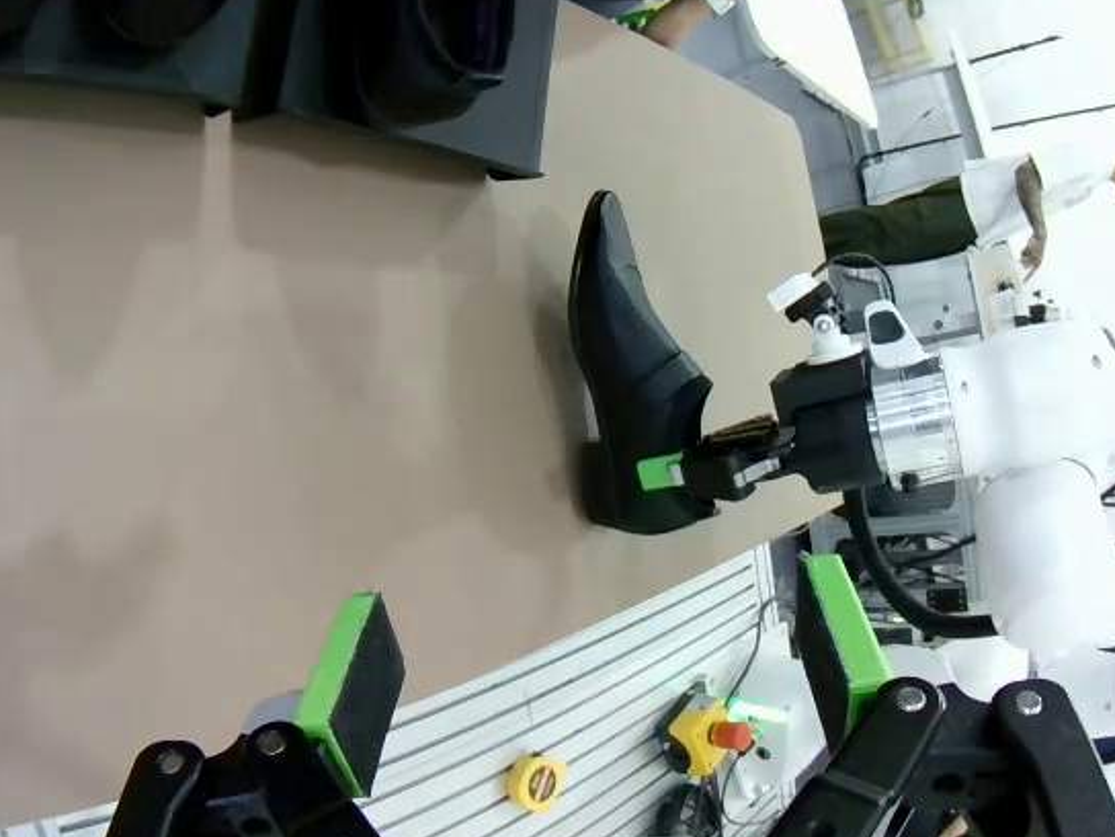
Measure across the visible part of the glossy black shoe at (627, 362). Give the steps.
True span ~ 8.4 cm
Opposite edges: (580, 366), (689, 357)
Span in pixels = sqrt((689 - 580)**2 + (366 - 357)**2) = 109 px
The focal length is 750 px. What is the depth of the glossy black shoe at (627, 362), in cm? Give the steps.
Depth = focal length * true span / span in pixels = 750 * 8.4 / 109 = 57.8 cm
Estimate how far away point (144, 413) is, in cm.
35.8
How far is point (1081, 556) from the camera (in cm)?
37.0
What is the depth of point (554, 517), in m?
0.587
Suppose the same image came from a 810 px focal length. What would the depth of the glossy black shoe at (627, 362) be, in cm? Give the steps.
Depth = focal length * true span / span in pixels = 810 * 8.4 / 109 = 62.4 cm
